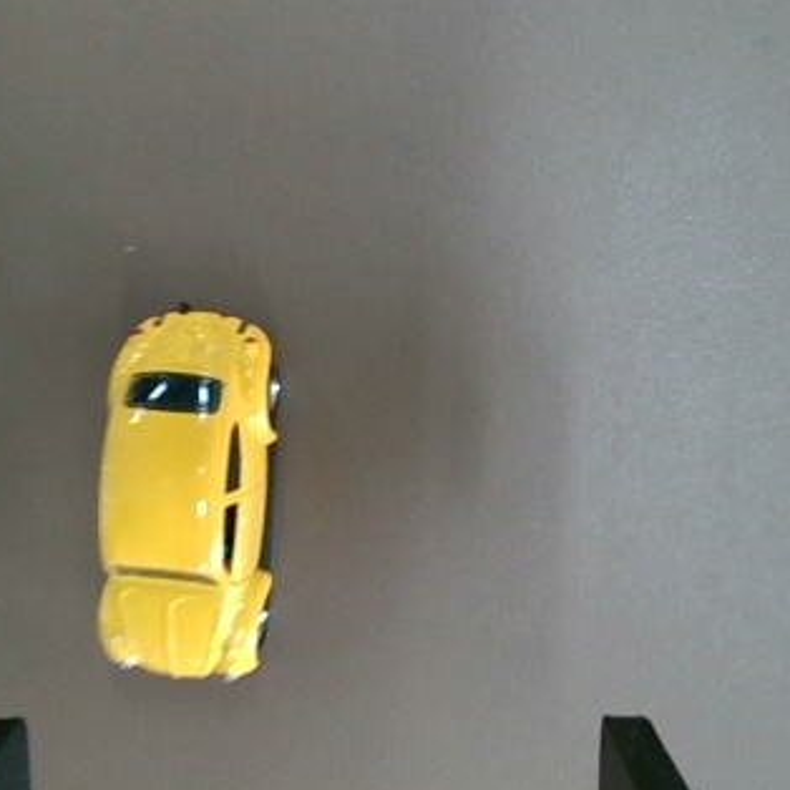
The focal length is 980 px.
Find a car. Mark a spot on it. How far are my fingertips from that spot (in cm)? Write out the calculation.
Where the fingertips would meet: pixel (316, 737), depth: about 16.4 cm
Car: pixel (189, 499), depth: about 25.4 cm
Forward = object depth - fingertip depth = 25.4 - 16.4 = 9.0 cm
Right of the fingertips: about -3.9 cm
Down from the fingertips: about -2.8 cm
Distance = sqrt(forward^2 + right^2 + down^2) = sqrt(9.0^2 + (-3.9)^2 + (-2.8)^2) = 10.2 cm
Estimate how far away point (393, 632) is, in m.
0.291
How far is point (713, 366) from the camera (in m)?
0.272
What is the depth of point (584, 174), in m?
0.271
